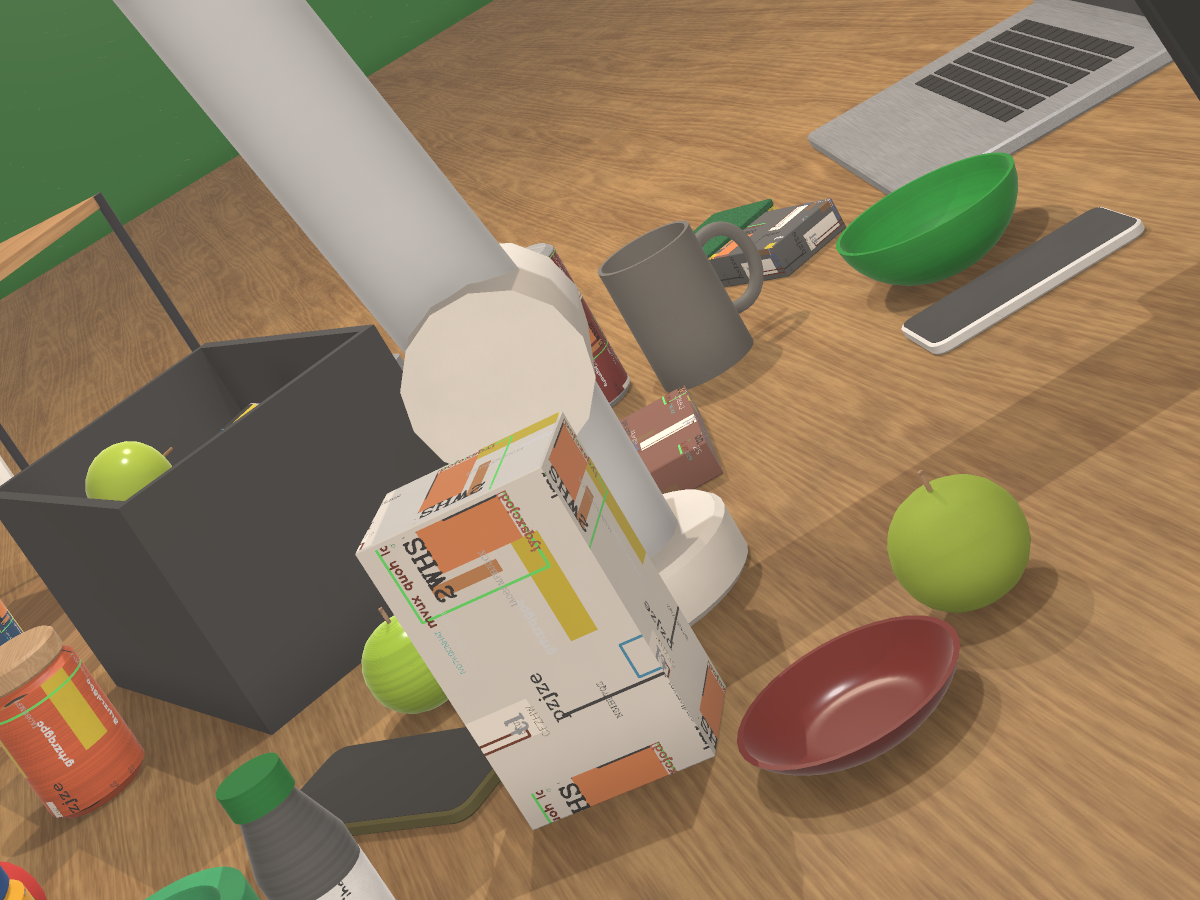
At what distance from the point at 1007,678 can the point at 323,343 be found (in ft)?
2.065

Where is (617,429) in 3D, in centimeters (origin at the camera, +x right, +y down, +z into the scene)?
(0.9, -1.1, 112.6)

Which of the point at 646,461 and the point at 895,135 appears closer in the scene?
the point at 646,461

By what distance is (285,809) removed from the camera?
2.826 ft

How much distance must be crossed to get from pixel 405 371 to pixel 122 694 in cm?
56.6

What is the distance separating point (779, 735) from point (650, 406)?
486mm

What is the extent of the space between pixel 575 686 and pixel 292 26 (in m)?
0.353

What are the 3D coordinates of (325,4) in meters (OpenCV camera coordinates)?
(-0.568, -0.922, 4.379)

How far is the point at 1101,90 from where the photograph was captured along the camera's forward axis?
154.9cm

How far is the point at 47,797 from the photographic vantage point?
1339 millimetres

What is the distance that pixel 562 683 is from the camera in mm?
965

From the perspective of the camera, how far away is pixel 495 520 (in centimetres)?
93.6

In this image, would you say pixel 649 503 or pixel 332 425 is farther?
pixel 332 425

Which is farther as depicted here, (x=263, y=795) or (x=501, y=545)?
(x=501, y=545)

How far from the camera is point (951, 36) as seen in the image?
6.525ft

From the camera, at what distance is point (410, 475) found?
134.2 centimetres

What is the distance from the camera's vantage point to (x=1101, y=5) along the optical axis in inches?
67.26
